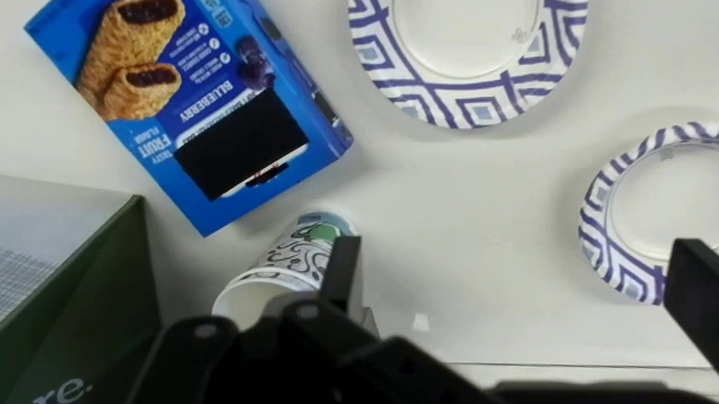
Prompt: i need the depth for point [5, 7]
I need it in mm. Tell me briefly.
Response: Depth: 461 millimetres.

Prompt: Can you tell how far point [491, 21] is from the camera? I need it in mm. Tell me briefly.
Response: About 380 millimetres.

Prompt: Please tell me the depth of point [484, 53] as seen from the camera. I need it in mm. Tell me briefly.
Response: About 390 millimetres.

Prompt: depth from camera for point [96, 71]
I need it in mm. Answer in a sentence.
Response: Point [96, 71] sits about 421 millimetres away.

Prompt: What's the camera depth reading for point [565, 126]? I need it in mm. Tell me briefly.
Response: Roughly 405 millimetres.

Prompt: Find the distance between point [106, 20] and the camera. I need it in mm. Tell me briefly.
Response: Depth: 401 millimetres.

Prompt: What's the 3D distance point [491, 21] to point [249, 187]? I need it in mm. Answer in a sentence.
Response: It's about 215 millimetres.

